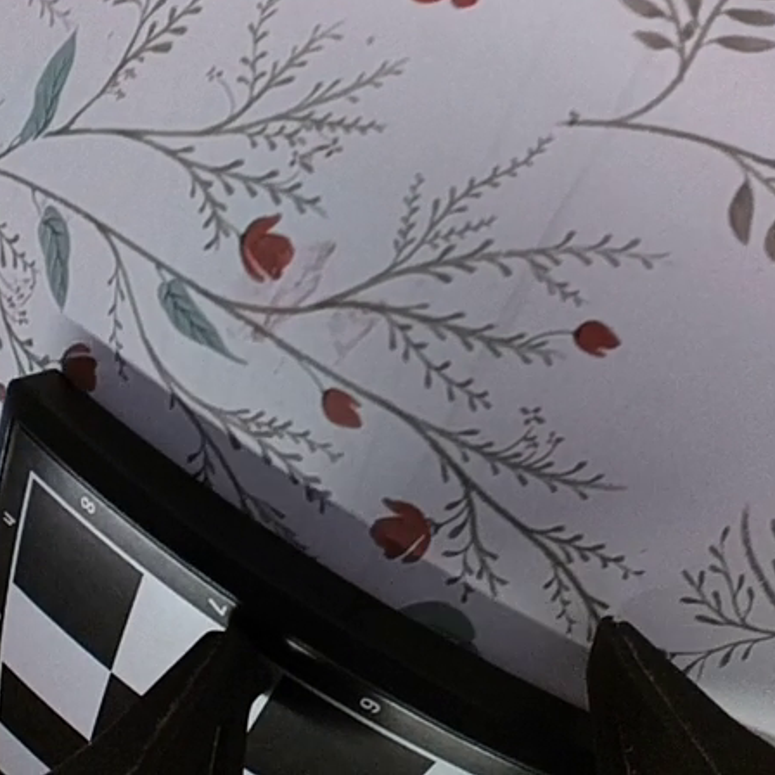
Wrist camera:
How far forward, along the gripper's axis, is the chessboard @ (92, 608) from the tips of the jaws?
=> 0.007 m
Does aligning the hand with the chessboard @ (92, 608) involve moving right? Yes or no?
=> no
